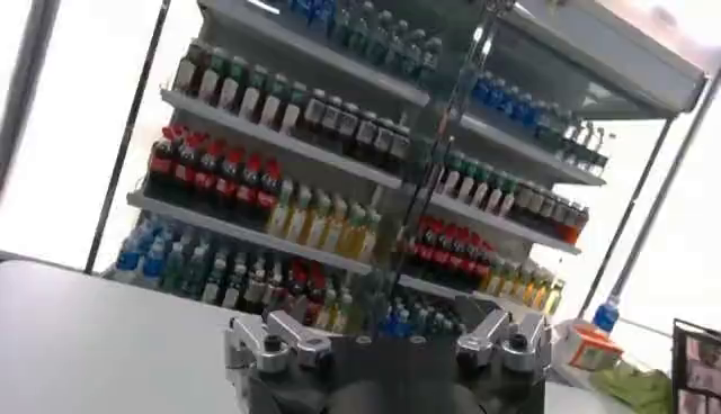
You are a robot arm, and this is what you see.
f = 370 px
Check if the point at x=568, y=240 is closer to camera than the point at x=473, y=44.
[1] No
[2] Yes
1
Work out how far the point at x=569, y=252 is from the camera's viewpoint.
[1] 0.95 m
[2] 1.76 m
2
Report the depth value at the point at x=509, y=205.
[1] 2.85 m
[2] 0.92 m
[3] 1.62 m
3
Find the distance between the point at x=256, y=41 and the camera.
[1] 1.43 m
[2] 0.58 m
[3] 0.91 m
1
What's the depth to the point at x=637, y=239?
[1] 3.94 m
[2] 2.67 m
2
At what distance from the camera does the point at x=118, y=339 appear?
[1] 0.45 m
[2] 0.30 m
1
